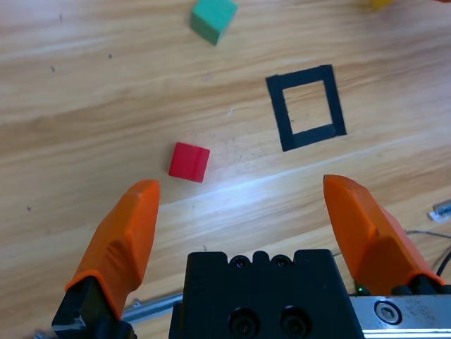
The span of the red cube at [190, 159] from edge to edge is 39 millimetres.
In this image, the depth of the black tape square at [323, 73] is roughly 390 millimetres.
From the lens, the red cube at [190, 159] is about 320 millimetres away.
